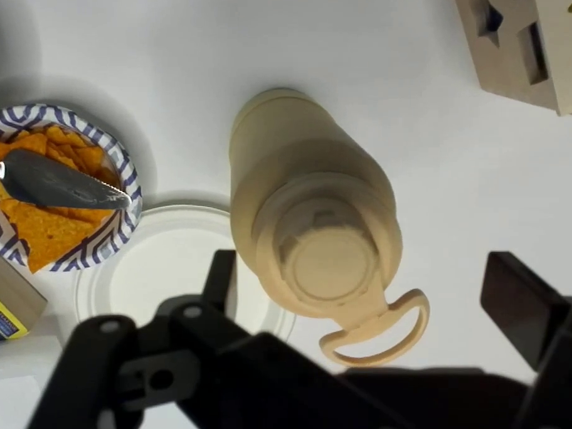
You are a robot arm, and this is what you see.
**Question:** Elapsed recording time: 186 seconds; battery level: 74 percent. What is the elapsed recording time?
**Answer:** The elapsed recording time is 186 seconds.

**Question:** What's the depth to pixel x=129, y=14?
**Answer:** 14.5 in

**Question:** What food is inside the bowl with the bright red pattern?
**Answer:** The bowl's pattern is blue and white rather than red, and it contains orange chips.

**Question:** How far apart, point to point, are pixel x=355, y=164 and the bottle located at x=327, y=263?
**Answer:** 2.2 in

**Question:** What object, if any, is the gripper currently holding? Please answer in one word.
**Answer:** Nothing

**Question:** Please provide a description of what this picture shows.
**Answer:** The picture shows a beige bottle with a loop on its cap standing on a white surface, with a white plate, a patterned bowl of chips and a box with cut-out shapes around it.

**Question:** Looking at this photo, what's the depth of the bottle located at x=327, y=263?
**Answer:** 7.4 in

